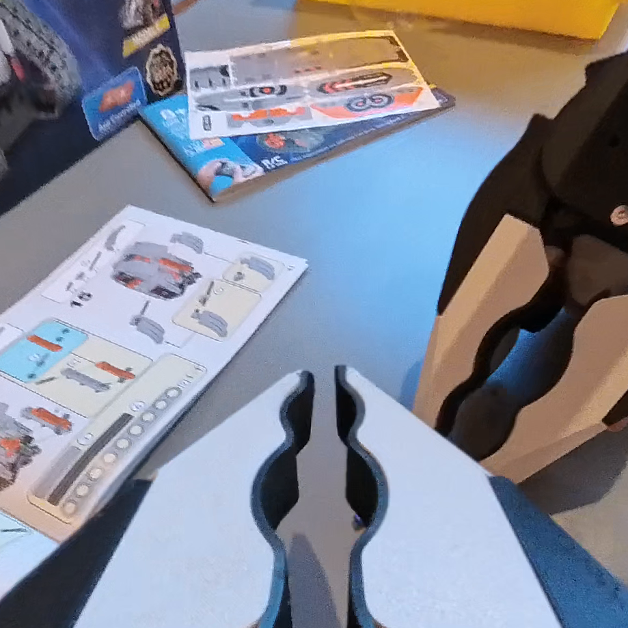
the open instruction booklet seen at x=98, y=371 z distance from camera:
25.9 centimeters
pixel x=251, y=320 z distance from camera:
28.1 centimeters
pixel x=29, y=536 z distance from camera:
20.0 centimeters
